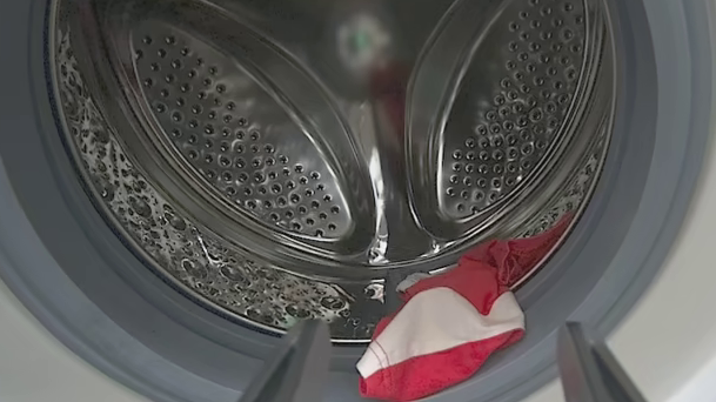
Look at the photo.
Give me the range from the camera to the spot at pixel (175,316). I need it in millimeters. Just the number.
303
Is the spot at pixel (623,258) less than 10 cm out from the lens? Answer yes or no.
No
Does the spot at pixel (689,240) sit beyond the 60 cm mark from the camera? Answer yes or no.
No
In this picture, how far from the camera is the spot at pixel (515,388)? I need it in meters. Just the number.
0.309
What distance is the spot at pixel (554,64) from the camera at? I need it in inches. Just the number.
22.4
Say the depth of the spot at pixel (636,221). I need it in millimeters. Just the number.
261
